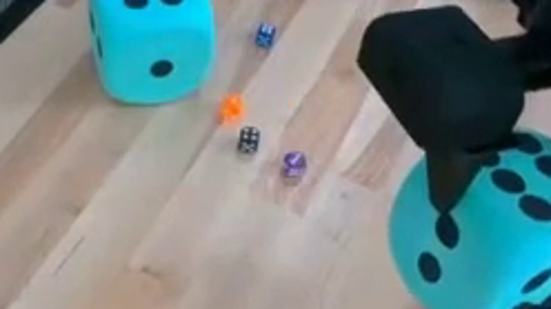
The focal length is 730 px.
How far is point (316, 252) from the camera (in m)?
0.494
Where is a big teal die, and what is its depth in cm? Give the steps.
Pixel: (152, 7)
Endpoints: (92, 28), (214, 28)
Span in pixels = 214 - 92 = 122 px
Real span ≈ 8.5 cm
Distance = focal length * real span / span in pixels = 730 * 8.5 / 122 = 50.9 cm
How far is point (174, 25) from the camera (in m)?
0.491
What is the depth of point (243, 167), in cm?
52.7
